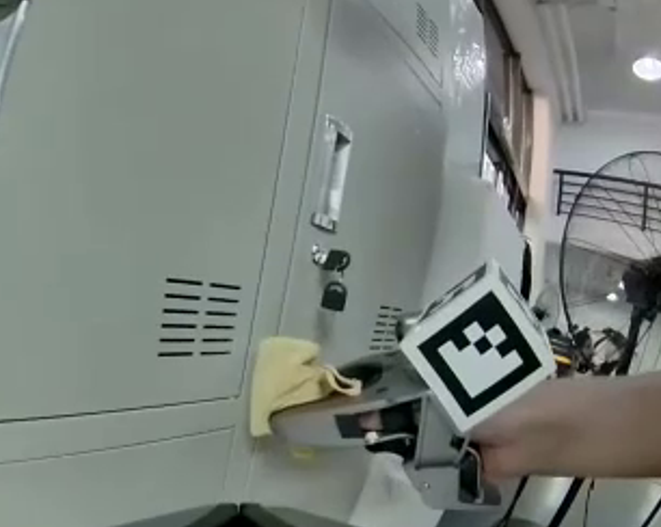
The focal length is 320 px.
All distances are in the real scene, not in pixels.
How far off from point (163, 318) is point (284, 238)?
12.8 centimetres

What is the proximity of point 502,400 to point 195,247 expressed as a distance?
0.714 ft

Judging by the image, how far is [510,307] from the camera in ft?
0.574

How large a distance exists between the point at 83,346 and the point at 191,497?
18.4 cm

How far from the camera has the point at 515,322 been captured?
0.174m

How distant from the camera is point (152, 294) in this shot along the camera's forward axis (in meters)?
0.198

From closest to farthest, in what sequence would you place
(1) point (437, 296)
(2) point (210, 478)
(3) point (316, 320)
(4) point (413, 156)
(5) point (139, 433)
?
1. (5) point (139, 433)
2. (2) point (210, 478)
3. (3) point (316, 320)
4. (4) point (413, 156)
5. (1) point (437, 296)

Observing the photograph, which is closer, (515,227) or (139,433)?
(139,433)

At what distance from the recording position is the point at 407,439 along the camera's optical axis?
216mm

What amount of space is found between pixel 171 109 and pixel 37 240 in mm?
123

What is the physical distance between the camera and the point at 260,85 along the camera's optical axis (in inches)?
10.18

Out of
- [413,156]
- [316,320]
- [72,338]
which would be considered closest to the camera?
[72,338]

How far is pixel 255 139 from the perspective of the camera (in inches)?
10.20

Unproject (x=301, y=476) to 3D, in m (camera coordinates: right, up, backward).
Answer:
(-0.024, -0.264, -0.354)

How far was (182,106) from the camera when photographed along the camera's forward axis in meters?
0.208

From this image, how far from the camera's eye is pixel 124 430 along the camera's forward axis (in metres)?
0.180

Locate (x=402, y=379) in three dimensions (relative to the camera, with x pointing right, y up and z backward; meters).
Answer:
(0.050, -0.073, -0.210)

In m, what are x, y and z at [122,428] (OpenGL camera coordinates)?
(-0.146, -0.115, -0.179)

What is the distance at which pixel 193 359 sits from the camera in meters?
0.226

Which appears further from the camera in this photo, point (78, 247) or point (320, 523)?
point (78, 247)

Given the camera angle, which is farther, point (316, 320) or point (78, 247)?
point (316, 320)

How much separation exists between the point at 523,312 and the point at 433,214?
1.235 ft

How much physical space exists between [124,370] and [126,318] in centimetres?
3.8
